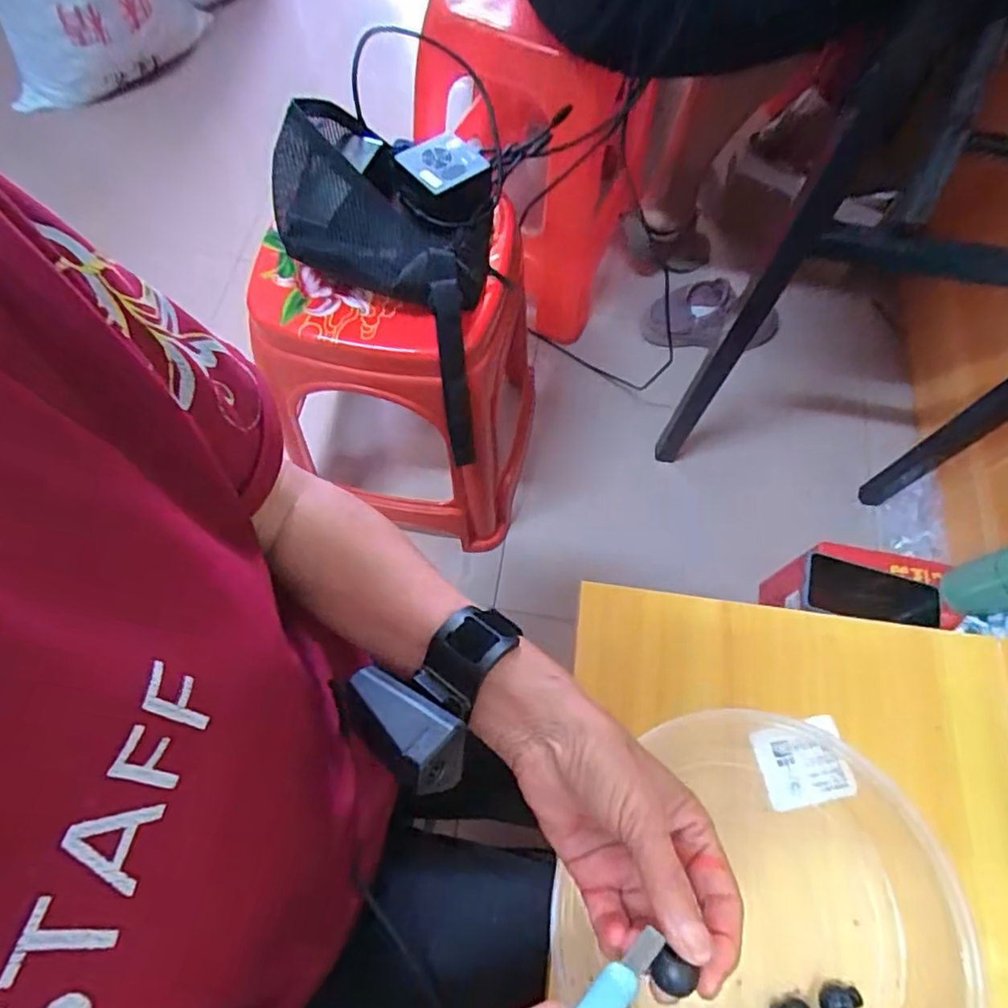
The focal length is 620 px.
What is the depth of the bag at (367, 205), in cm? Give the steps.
Edge pixels: (272, 156), (488, 270)
True size ≈ 24.0 cm
Size in pixels = √((488 - 272)² + (270 - 156)²) = 244 px
Depth = focal length × true size / size in pixels = 620 × 24.0 / 244 = 61.0 cm
